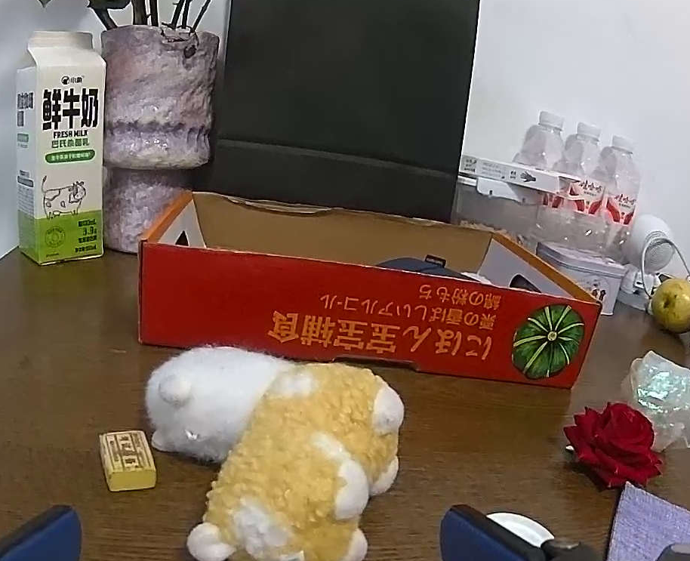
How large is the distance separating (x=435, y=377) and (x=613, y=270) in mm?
377

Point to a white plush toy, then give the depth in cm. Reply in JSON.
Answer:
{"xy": [208, 408], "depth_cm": 22.9}

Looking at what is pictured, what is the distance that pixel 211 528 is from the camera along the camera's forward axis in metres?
0.17

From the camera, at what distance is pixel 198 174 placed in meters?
0.57

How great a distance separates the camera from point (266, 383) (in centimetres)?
23.2

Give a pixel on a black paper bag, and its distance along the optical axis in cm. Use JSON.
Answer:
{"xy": [344, 95], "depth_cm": 55.8}

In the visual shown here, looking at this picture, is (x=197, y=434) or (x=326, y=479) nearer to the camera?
(x=326, y=479)

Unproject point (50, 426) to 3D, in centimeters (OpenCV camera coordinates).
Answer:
(-15.0, 7.2, 25.3)

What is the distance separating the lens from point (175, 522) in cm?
20.7

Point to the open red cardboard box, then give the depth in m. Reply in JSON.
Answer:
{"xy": [363, 325], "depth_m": 0.369}

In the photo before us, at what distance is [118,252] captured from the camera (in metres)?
0.56

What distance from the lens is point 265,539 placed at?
0.17 m

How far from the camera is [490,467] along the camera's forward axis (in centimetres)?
28.8

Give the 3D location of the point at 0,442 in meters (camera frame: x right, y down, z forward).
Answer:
(-0.167, 0.075, 0.229)

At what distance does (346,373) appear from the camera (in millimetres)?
231

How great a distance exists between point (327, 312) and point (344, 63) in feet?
1.01

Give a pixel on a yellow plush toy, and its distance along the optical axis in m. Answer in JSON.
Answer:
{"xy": [310, 473], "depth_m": 0.178}

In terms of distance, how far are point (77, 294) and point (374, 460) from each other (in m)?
0.33

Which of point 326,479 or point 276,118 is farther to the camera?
point 276,118

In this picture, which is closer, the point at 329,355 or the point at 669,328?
the point at 329,355

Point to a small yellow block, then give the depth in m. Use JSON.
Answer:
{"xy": [127, 470], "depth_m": 0.215}

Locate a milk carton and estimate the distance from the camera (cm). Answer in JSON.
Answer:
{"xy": [61, 152], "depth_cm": 47.6}

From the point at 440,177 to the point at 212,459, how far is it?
428 millimetres
